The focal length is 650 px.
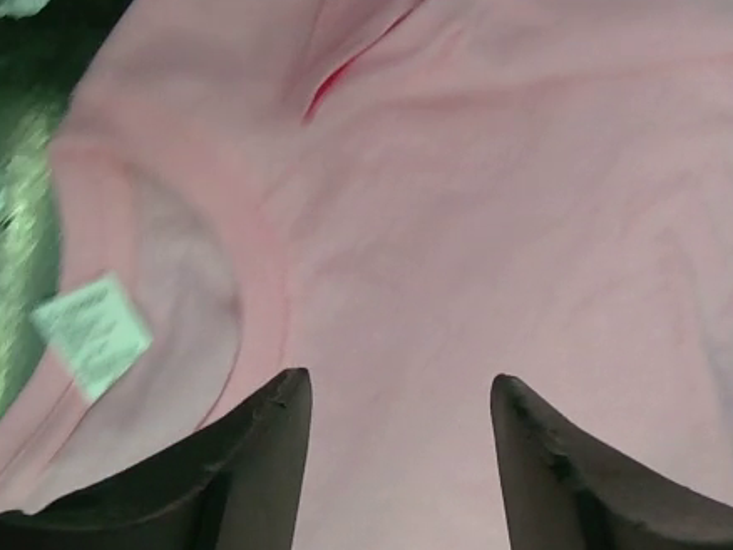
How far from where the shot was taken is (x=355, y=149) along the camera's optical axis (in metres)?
0.25

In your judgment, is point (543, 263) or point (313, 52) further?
point (543, 263)

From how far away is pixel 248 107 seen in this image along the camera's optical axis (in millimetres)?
234

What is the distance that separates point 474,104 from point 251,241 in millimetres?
100

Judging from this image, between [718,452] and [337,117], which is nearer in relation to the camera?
[337,117]

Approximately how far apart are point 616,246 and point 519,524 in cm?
19.8

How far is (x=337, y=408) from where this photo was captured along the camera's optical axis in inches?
10.98

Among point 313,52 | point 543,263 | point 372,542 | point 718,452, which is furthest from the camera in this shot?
point 718,452

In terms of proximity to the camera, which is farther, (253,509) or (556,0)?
(556,0)

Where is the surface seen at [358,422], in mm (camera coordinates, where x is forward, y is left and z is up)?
(283, 3, -64)

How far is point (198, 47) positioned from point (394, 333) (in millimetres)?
131

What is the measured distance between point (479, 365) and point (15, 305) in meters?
0.18

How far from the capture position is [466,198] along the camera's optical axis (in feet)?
0.86

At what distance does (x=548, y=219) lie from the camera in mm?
272

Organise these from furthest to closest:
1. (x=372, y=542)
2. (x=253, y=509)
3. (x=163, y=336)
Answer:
(x=372, y=542) > (x=163, y=336) > (x=253, y=509)

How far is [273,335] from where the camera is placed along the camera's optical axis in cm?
26.3

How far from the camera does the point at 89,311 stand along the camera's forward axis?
0.809 ft

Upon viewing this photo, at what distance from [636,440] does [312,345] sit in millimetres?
177

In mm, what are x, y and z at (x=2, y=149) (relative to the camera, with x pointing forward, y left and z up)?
(225, 121, 41)

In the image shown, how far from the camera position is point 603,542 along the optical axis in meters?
0.06

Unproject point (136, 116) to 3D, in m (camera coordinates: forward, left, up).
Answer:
(0.220, 0.075, 0.052)

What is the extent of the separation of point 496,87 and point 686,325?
151 millimetres

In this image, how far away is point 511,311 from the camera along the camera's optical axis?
0.922 ft
